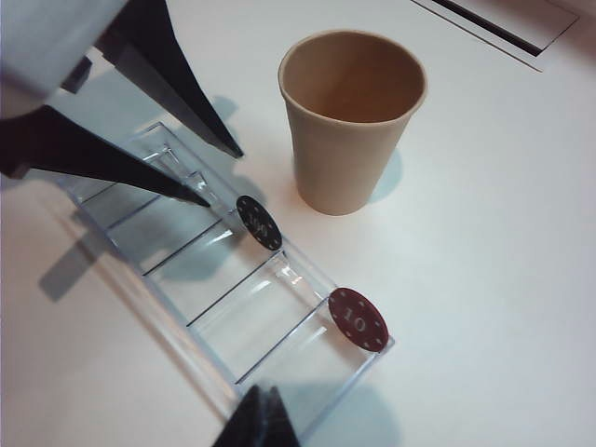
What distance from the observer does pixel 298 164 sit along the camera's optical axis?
259mm

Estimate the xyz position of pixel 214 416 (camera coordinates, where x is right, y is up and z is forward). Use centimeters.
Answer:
(-4.5, -9.9, 21.6)

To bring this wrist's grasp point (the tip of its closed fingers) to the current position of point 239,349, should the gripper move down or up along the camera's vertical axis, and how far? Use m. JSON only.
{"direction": "down", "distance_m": 0.033}

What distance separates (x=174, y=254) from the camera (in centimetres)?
26.1

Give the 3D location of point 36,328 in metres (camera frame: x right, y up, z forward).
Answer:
(-0.147, -0.059, 0.235)

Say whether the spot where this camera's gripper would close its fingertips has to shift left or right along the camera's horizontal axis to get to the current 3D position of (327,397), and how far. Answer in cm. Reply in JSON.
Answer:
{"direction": "right", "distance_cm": 2.1}

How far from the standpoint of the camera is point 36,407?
0.703 ft

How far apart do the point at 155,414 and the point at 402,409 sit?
0.416 ft

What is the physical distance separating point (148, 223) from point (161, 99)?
9.7 centimetres

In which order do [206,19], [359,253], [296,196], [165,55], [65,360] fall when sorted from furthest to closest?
[206,19] → [296,196] → [359,253] → [65,360] → [165,55]

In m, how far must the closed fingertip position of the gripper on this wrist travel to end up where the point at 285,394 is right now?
0.14

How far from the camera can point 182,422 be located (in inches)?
8.41

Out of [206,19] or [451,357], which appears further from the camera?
[206,19]

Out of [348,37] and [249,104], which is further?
[249,104]

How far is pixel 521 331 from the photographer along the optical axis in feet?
0.81

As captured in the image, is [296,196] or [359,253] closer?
[359,253]

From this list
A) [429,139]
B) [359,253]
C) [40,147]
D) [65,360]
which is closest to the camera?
[40,147]

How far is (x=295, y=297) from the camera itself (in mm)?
251

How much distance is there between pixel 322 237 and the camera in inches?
10.75

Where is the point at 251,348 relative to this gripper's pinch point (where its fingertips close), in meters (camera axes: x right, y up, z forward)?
(-0.019, -0.033, 0.138)

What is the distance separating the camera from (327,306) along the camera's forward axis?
0.814 ft

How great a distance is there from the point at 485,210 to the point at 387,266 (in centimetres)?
8.4

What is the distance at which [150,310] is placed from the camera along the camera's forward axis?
24.3cm

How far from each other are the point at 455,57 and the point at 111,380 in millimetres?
361

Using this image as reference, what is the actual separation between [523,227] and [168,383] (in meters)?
0.24

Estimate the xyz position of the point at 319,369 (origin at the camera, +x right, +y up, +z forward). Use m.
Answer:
(0.009, -0.080, 0.229)

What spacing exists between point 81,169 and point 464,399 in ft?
0.71
